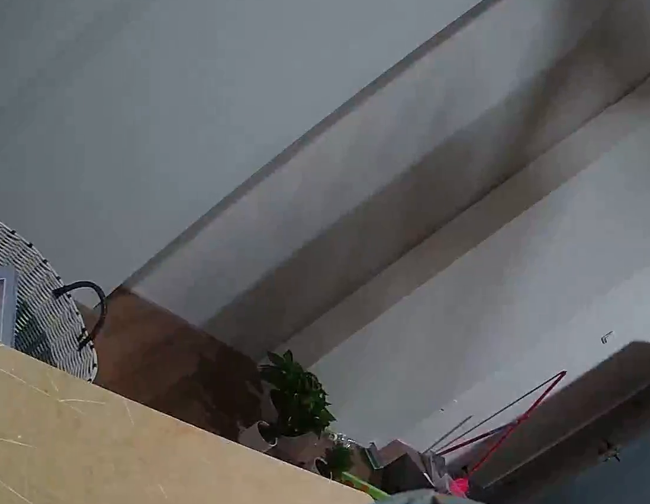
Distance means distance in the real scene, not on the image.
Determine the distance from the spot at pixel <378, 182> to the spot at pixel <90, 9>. 39.3 inches.
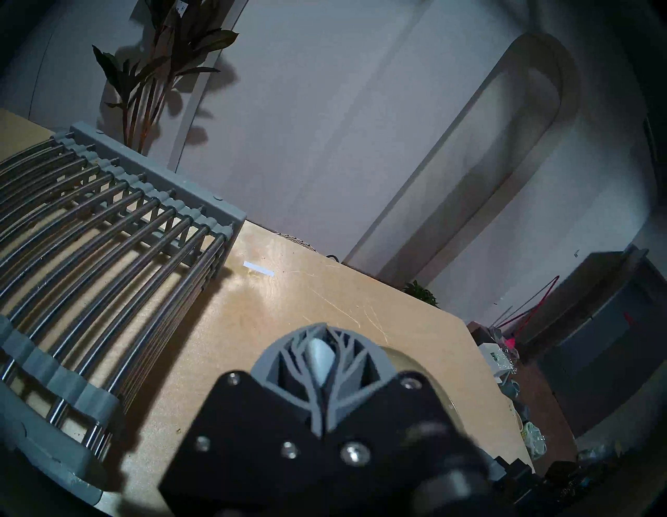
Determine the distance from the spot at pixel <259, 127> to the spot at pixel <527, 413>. 104.2 inches.
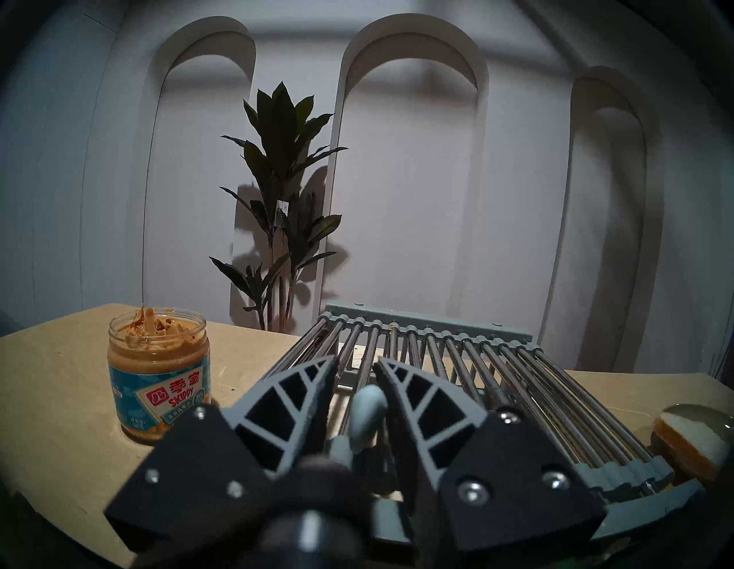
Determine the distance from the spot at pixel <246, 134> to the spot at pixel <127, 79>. 39.0 inches.
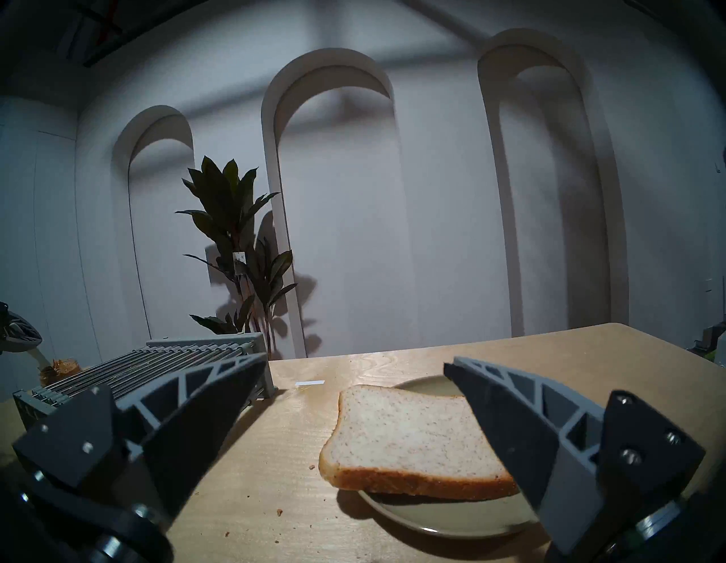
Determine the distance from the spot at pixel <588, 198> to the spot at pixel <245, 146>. 86.0 inches.
